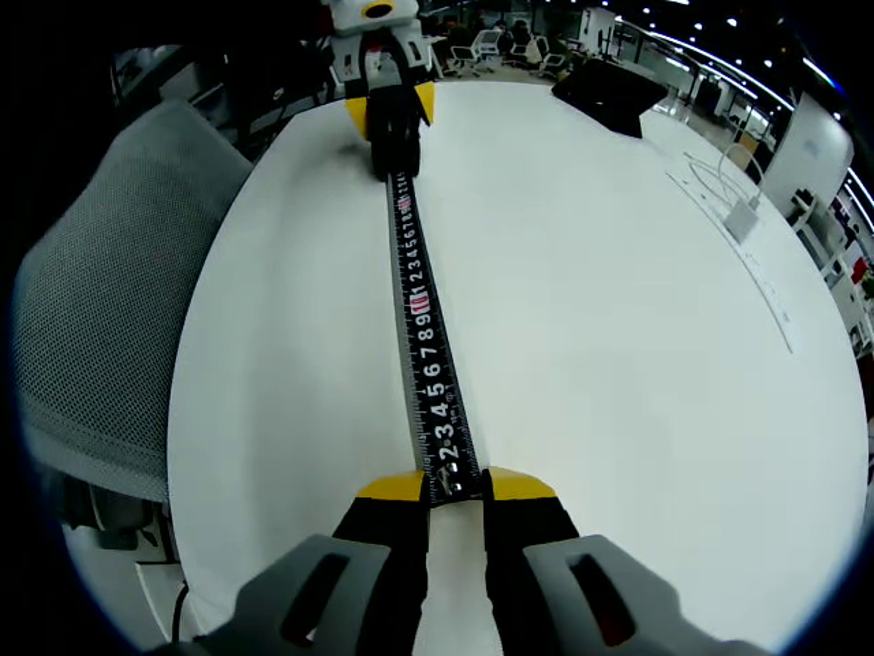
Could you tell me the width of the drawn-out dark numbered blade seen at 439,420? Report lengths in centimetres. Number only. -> 2.5
